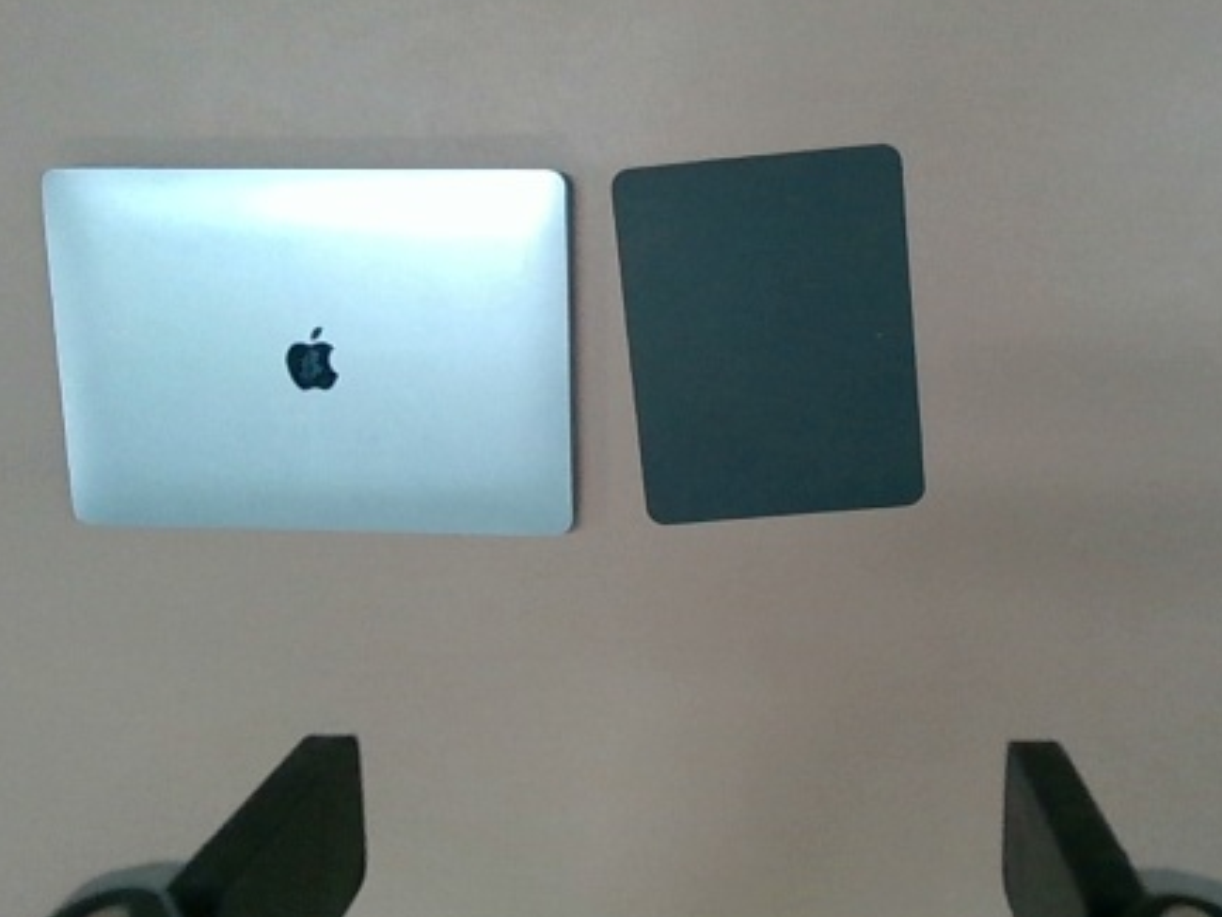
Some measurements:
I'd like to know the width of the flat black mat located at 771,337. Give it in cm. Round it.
16 centimeters
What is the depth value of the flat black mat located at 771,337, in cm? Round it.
63 centimeters
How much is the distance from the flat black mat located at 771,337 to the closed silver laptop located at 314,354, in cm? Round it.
27 centimeters
